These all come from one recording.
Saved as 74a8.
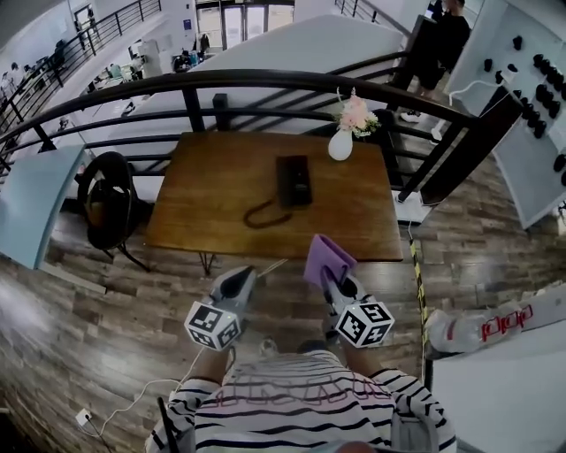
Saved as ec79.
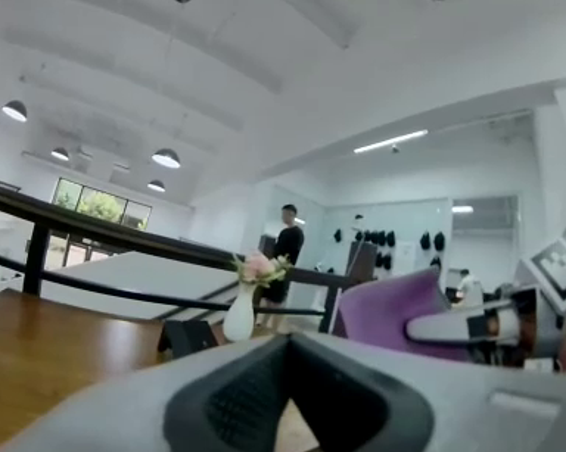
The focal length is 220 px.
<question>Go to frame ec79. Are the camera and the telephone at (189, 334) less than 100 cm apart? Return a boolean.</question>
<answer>True</answer>
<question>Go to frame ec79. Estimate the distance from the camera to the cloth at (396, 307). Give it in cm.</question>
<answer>Close to 21 cm.</answer>
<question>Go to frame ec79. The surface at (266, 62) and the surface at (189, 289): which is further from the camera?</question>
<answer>The surface at (266, 62) sits farther back.</answer>
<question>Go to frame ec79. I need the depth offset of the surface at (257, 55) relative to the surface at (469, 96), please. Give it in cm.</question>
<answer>It's 184 cm farther away.</answer>
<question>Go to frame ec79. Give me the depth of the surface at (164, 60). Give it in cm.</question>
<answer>I'd say 303 cm.</answer>
